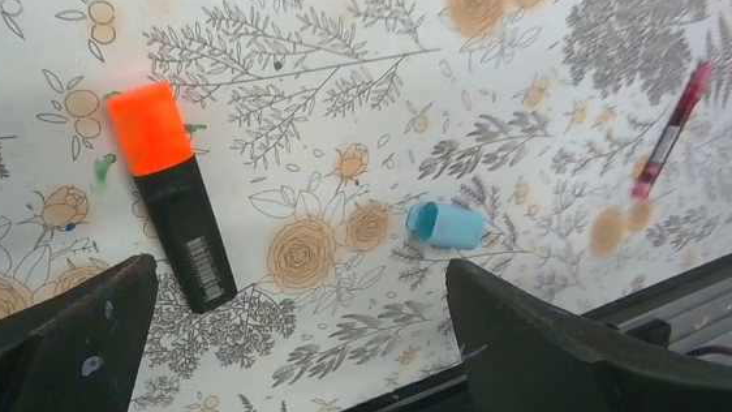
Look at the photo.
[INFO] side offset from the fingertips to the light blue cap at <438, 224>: Right: 7 cm.
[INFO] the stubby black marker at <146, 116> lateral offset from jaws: Left: 6 cm.
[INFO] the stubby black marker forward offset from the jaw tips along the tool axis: 8 cm.
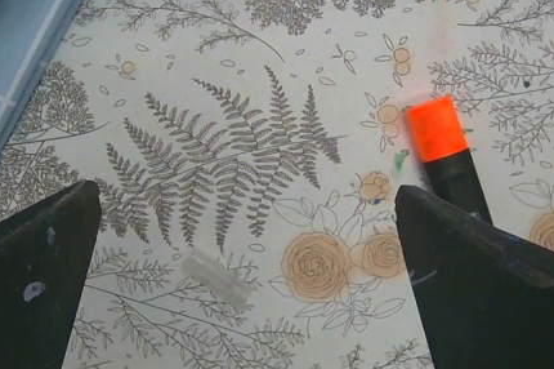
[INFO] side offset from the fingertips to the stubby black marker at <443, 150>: Right: 11 cm.
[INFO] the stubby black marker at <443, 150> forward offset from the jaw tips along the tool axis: 9 cm.
